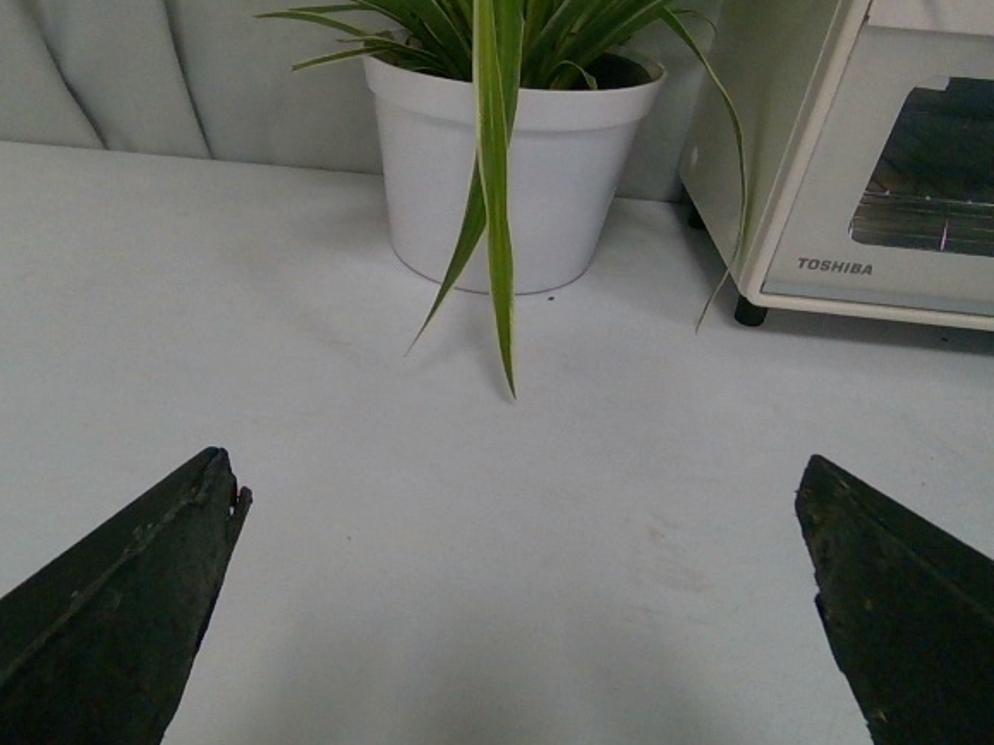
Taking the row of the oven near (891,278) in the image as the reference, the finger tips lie below it.
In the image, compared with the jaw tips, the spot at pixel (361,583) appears lower.
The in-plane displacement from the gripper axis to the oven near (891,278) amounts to 22.8cm to the right and 8.1cm down.
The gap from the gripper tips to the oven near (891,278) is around 34.9cm.
